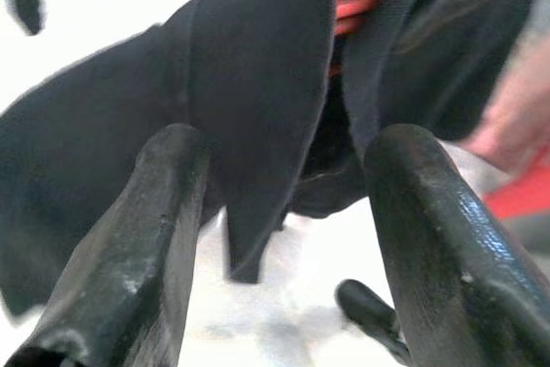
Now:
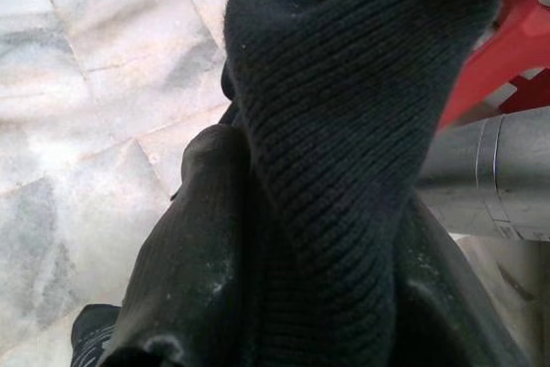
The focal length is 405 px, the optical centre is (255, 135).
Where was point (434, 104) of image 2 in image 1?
on the gripper
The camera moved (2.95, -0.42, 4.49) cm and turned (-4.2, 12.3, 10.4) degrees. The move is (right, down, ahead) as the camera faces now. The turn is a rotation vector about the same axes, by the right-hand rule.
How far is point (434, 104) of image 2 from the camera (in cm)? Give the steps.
Match in image 1: it moves with the camera, so can't triangulate
Depth ≈ 5.9 cm
